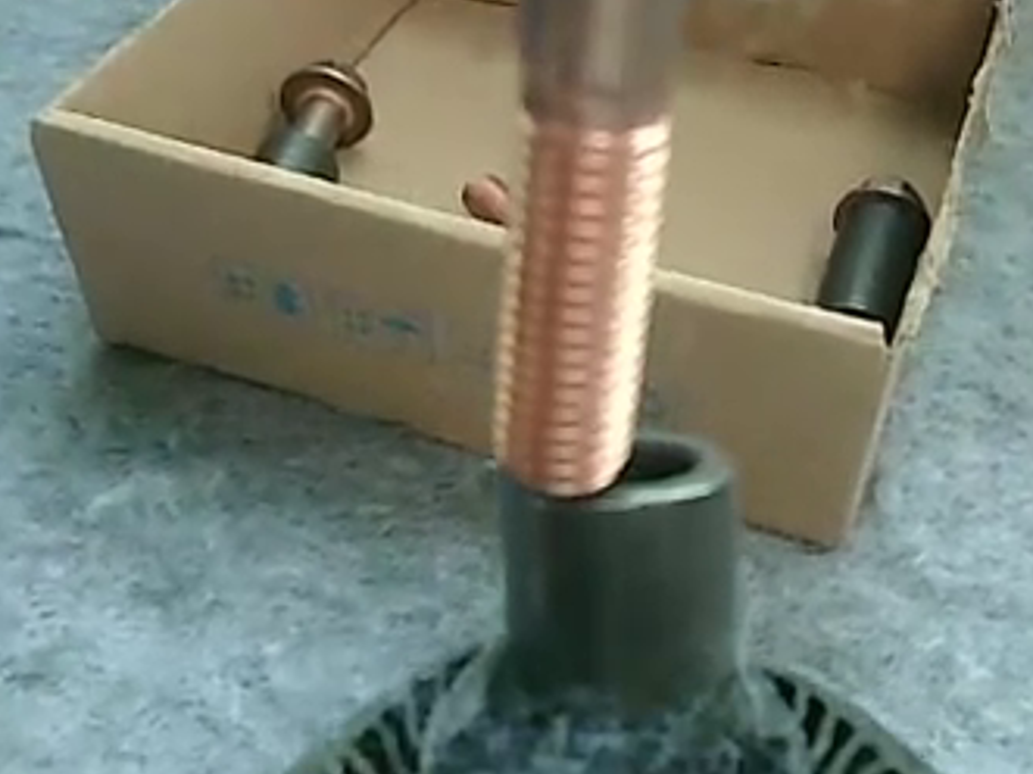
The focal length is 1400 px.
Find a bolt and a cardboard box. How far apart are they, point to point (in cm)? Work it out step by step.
Bolt: at (319, 98), depth ≈ 31.5 cm
Cardboard box: at (847, 32), depth ≈ 34.0 cm
Gap in the image plane ≈ 12.2 cm
Depth gap = 34.0 - 31.5 = 2.5 cm
Distance = √(gap in the image plane² + depth gap²) = √(12.2² + 2.5²) = 12.5 cm
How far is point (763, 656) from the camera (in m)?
0.237
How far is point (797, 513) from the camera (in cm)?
24.5
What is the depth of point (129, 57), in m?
0.264
